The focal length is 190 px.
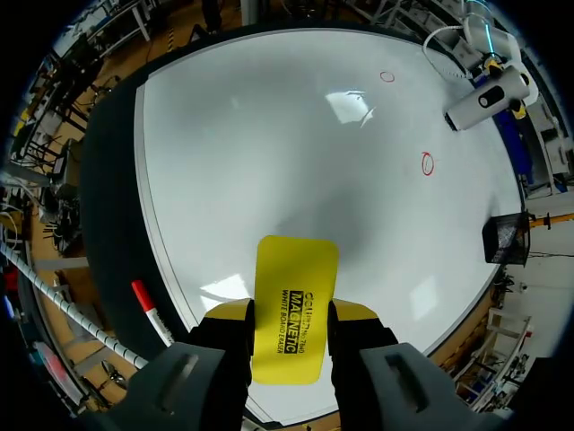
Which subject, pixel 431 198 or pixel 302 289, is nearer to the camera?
pixel 302 289

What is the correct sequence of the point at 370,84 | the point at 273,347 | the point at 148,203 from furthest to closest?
the point at 370,84 → the point at 148,203 → the point at 273,347

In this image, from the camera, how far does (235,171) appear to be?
0.175 m

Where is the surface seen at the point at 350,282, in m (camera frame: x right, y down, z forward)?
(0.059, 0.063, 0.176)

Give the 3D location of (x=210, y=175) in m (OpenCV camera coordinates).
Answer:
(-0.081, -0.044, 0.173)

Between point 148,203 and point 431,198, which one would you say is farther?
point 431,198

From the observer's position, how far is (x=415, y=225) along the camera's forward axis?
0.621 ft

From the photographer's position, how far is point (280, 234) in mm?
174

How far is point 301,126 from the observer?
0.186 meters

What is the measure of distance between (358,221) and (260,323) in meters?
0.134

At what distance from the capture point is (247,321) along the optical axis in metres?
0.084

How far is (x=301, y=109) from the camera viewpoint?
0.189 m

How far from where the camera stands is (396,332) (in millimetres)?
176

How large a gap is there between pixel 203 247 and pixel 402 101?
32.8 centimetres

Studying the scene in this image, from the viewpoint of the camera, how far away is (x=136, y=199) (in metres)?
0.163

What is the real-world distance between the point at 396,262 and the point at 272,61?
0.304 m

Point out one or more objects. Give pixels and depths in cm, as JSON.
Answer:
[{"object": "yellow eraser", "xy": [295, 306], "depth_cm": 10.0}]

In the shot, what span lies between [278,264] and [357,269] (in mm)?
108
